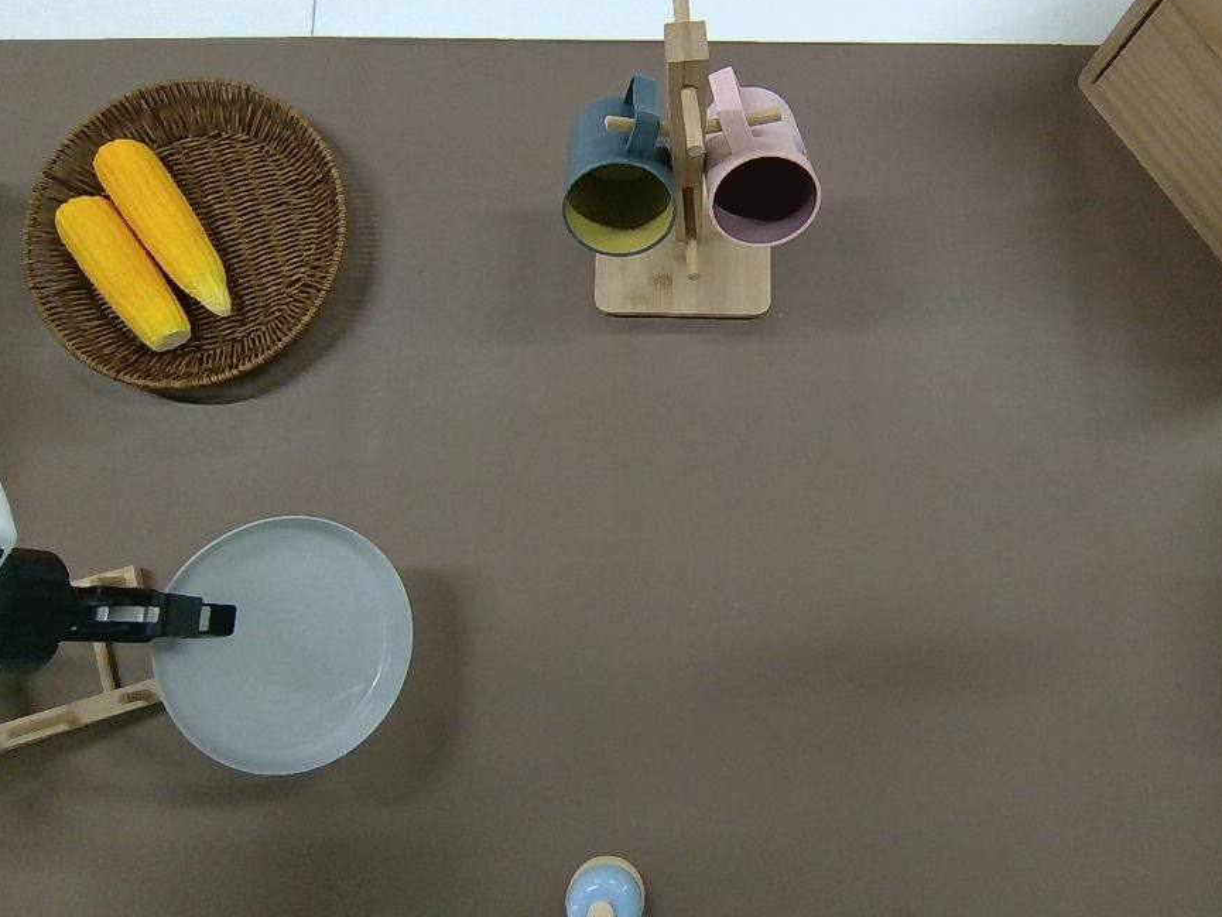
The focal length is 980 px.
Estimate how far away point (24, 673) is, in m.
0.579
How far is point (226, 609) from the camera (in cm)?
69.1
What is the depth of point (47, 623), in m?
0.569
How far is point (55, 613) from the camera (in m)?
0.572
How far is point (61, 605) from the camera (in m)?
0.576
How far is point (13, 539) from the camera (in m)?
0.520
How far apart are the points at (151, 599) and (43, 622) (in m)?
0.056
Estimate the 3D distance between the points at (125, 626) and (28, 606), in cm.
5.9
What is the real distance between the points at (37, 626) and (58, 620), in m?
0.011
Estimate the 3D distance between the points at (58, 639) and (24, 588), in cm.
3.7
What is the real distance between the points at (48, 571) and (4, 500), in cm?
7.1
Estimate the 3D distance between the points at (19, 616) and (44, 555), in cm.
4.4
